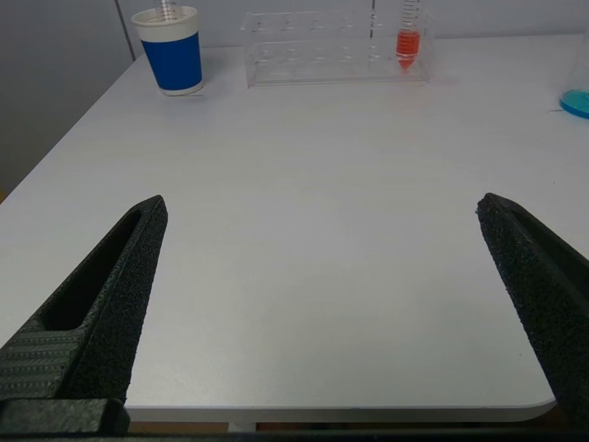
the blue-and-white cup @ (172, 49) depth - 48.1 cm
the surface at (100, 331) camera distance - 7.8 cm
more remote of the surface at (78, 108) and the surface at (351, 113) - the surface at (78, 108)
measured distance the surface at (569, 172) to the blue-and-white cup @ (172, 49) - 44.9 cm
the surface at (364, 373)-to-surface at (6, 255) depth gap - 9.0 cm
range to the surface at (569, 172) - 35.2 cm
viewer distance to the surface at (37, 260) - 30.9 cm
